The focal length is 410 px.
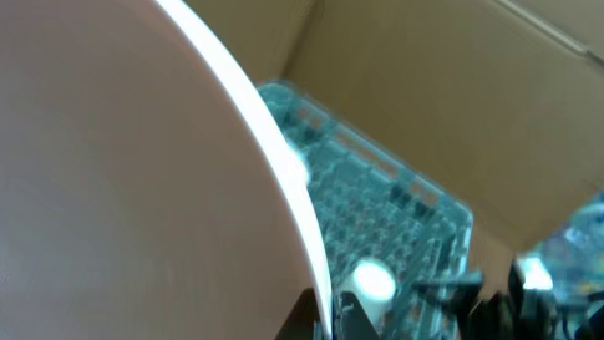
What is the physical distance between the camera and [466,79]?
87.4 cm

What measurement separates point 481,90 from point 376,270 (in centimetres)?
55.7

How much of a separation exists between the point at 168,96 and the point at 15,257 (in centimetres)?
8.9

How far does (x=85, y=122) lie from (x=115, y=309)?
0.059 m

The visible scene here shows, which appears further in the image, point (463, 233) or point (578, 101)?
point (578, 101)

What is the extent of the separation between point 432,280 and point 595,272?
0.678 m

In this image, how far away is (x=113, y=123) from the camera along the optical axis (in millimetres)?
108

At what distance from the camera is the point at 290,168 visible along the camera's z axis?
0.076m

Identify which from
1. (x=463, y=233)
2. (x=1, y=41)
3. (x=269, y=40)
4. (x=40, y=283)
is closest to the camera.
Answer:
(x=1, y=41)

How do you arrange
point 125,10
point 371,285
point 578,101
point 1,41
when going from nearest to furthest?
1. point 125,10
2. point 1,41
3. point 371,285
4. point 578,101

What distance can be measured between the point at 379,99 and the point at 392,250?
1.435 feet

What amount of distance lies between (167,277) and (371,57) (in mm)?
929

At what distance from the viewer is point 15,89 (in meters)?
0.116

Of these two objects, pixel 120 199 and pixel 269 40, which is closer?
pixel 120 199

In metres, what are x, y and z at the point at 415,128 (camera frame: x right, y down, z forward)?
(0.277, -0.100, 0.968)

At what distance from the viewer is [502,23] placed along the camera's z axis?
805 millimetres

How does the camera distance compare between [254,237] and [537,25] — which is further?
[537,25]

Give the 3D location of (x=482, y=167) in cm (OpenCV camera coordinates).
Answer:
(41.9, -0.6, 91.0)

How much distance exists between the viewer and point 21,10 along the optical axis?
0.102 meters

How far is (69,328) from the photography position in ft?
0.440

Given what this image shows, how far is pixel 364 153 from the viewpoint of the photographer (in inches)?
32.73

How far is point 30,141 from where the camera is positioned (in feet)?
0.404

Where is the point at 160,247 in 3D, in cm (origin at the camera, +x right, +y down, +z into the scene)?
(-4.1, 2.2, 11.9)
